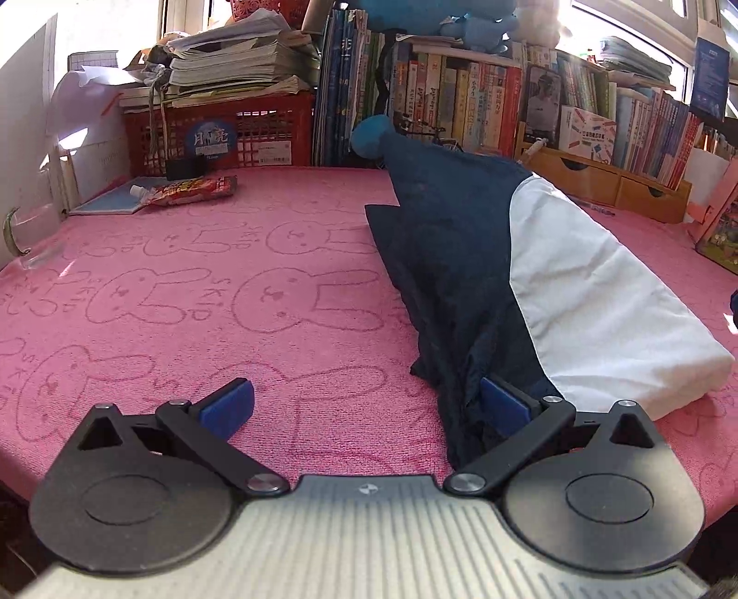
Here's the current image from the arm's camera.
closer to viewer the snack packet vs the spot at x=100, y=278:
spot at x=100, y=278
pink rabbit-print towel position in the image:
x=194, y=295
